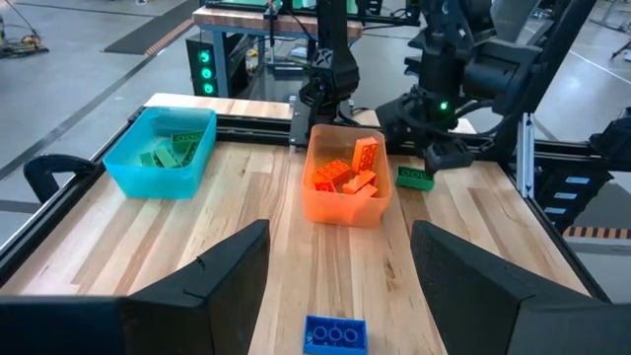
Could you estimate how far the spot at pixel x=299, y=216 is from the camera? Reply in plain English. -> I'd say 48.8cm.
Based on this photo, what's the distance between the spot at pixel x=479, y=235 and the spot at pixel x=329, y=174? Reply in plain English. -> 24.9cm or so.
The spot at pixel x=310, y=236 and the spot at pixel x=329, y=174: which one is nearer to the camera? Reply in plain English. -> The spot at pixel x=310, y=236 is the nearer one.
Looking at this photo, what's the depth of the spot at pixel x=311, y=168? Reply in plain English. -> 52.5cm, roughly.
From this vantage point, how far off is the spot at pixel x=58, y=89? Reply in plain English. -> Close to 266.7cm.
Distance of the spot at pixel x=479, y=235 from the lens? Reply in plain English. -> Close to 48.3cm.
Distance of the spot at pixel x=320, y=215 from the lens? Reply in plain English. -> It's roughly 46.7cm from the lens.
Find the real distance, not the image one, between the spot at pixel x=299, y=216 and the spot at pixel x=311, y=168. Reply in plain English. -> About 8.5cm.
